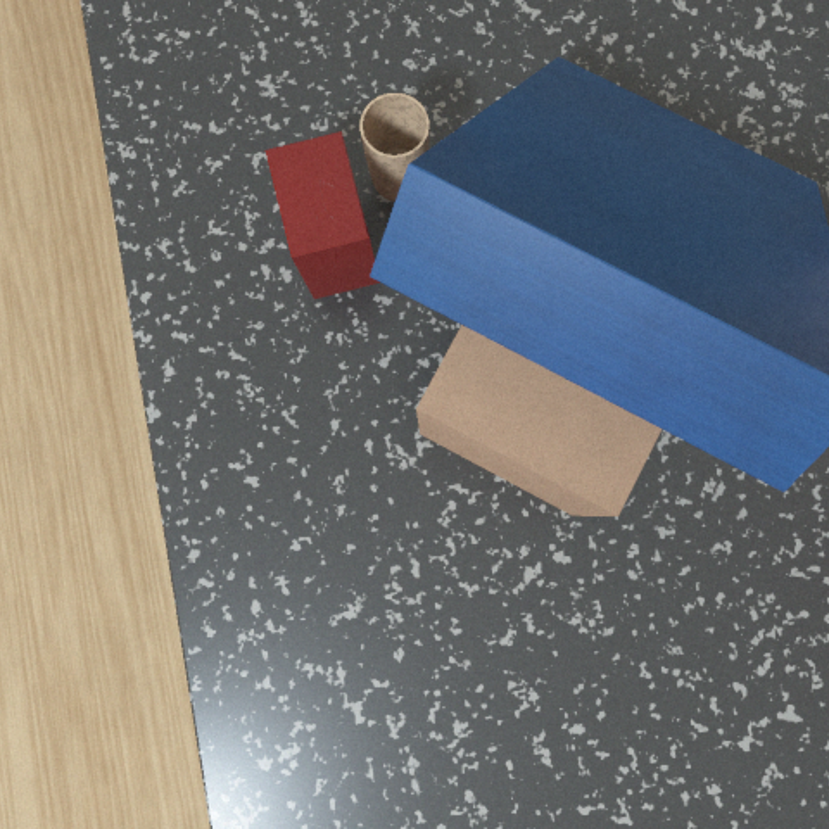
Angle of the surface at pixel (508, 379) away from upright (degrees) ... 90
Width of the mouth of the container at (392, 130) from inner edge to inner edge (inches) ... 1.4
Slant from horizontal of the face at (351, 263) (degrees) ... 90
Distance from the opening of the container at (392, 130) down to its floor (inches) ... 2.3
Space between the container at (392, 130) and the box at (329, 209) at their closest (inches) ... 0.4
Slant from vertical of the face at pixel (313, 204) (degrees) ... 90
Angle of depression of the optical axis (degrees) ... 82
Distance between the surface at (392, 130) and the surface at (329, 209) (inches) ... 3.6
